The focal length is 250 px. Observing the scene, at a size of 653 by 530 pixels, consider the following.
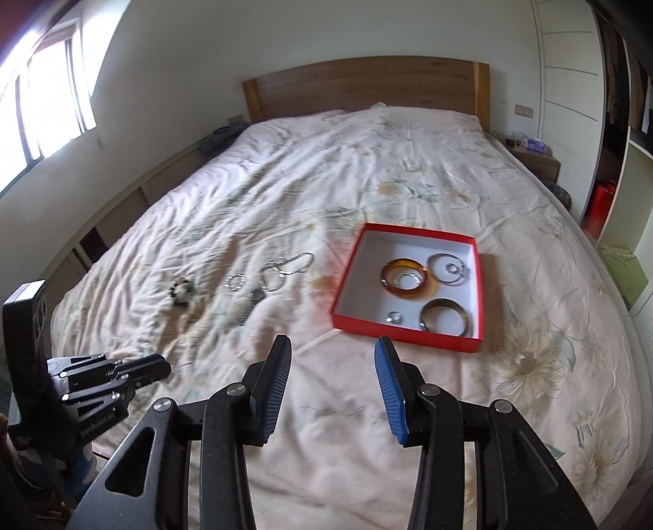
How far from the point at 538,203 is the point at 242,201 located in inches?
34.16

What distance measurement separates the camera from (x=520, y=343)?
27.5 cm

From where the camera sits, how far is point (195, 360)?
0.35 meters

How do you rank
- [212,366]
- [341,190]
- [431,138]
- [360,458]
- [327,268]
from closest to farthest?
[360,458]
[212,366]
[327,268]
[341,190]
[431,138]

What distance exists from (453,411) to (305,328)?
31.6cm

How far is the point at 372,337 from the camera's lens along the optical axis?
33.7cm

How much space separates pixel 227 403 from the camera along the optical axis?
0.07m

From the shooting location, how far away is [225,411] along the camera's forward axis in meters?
0.06

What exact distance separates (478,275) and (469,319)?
0.07m

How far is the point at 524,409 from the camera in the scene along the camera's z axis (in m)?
0.21

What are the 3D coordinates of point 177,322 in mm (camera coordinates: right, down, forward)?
(-289, 83, 400)

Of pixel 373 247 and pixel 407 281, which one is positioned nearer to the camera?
pixel 407 281

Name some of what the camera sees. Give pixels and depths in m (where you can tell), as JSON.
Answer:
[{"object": "dark beaded bracelet", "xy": [182, 290]}, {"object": "small ring", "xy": [394, 317]}, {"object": "bed", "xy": [367, 171], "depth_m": 0.730}, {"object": "wooden headboard", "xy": [367, 88], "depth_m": 1.395}, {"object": "red box", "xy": [408, 335], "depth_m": 0.304}, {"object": "brown bangle", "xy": [446, 318]}]

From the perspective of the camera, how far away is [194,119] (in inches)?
61.74

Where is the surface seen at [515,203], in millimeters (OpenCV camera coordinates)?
(479, -196, 509)

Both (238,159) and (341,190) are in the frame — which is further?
(238,159)

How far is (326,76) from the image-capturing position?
54.52 inches

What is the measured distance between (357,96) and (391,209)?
4.803ft
